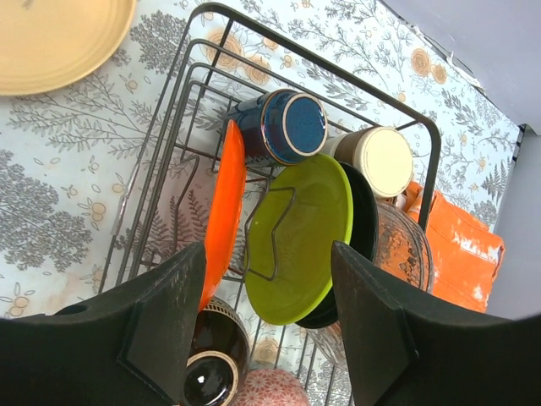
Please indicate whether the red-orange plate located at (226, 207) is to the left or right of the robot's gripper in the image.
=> left
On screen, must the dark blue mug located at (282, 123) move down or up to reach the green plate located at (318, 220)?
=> down
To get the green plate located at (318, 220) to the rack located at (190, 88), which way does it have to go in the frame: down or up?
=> up
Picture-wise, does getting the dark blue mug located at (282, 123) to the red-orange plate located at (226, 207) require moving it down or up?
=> down
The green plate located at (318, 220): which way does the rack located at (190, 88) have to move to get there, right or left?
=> right
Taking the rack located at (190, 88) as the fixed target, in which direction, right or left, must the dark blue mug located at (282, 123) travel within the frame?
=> left
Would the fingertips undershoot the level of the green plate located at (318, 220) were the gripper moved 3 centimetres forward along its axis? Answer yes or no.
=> Yes
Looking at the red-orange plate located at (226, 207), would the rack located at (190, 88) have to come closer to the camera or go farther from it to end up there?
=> closer
